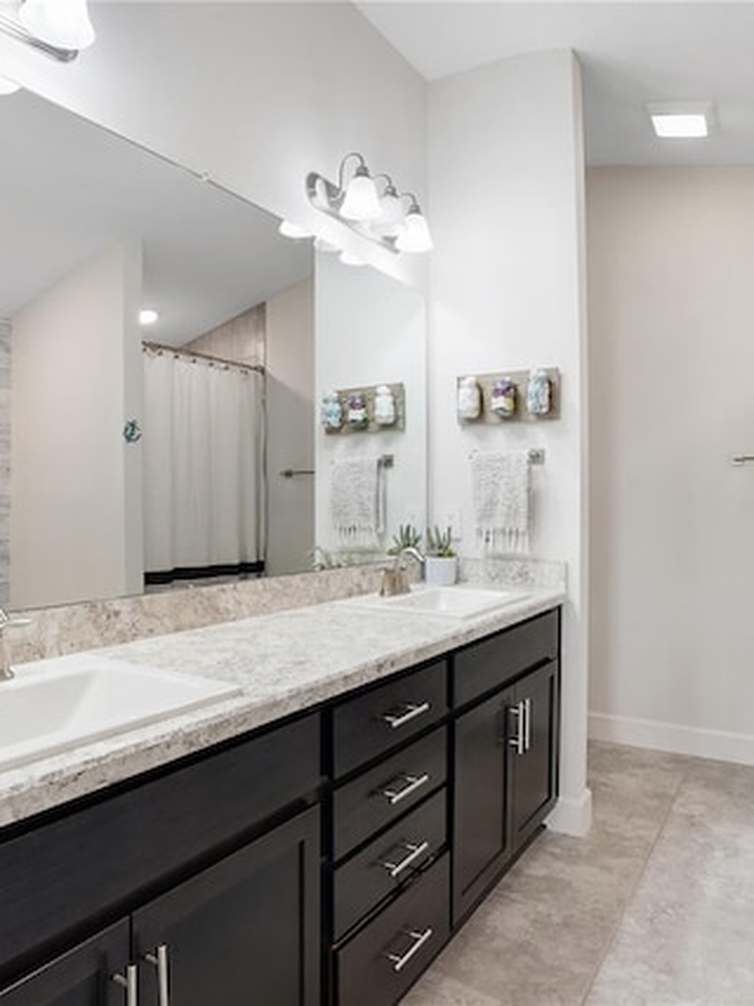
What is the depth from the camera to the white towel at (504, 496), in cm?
267.6
